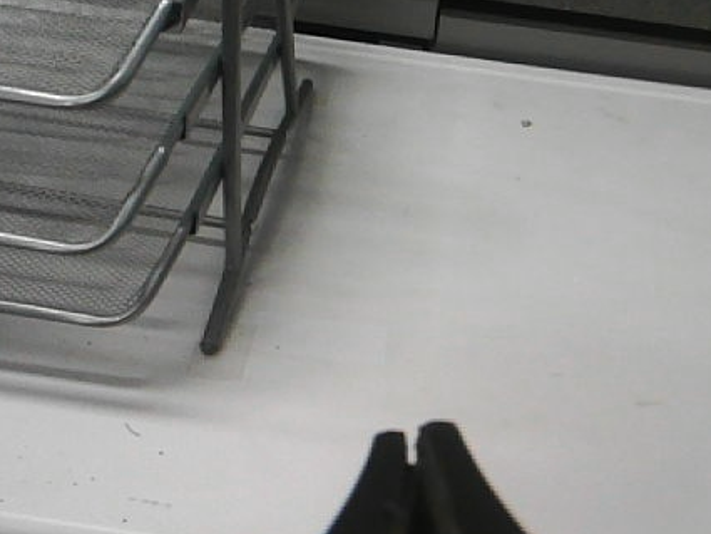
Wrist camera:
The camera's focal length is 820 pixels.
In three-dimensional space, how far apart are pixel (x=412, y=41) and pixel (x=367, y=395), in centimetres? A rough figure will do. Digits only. 37
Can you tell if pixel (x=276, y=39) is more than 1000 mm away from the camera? no
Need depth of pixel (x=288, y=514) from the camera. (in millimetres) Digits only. 391
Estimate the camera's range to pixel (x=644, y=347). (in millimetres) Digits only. 474
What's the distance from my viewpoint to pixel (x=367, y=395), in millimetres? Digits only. 442
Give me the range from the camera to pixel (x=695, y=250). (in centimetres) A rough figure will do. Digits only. 54
